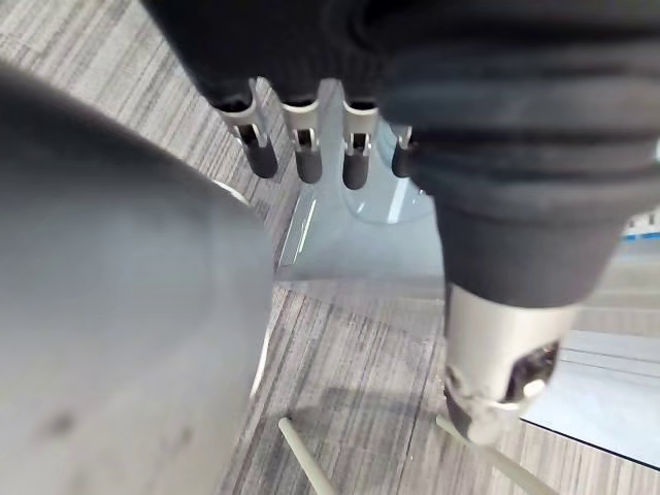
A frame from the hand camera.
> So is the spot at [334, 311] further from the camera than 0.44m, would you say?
Yes
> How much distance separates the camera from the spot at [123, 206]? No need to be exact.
Approx. 0.07m
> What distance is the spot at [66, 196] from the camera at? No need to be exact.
Approx. 0.06m
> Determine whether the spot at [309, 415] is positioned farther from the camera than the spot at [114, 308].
Yes
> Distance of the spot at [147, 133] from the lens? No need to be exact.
Approx. 0.57m
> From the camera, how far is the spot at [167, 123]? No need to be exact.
Approx. 0.59m
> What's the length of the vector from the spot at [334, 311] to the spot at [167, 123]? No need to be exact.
Approx. 0.50m
